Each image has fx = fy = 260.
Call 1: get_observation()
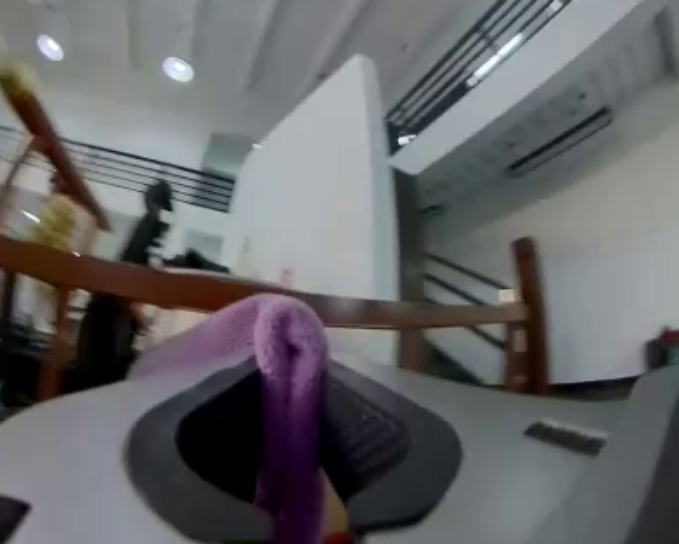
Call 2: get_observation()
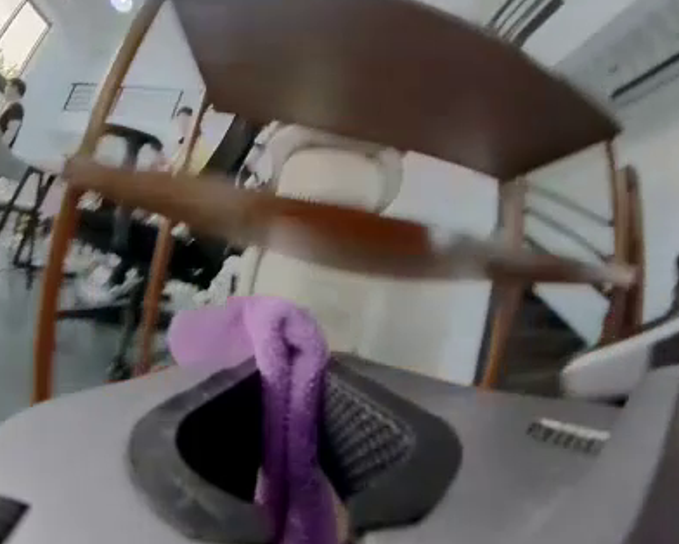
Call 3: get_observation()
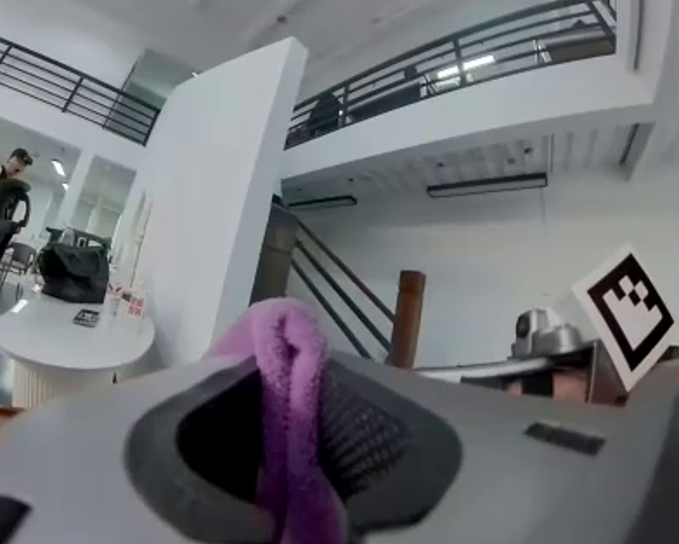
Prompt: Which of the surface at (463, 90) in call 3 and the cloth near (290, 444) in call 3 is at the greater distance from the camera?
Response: the surface at (463, 90) in call 3

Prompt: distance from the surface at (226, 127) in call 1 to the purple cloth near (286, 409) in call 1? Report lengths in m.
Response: about 6.27 metres

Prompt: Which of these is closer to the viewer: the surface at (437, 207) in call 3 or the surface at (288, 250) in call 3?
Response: the surface at (288, 250) in call 3

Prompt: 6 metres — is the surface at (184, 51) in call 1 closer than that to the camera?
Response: yes

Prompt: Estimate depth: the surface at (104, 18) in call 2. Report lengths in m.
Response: about 2.45 metres

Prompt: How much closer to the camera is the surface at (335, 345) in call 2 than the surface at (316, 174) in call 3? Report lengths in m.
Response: 2.10 metres

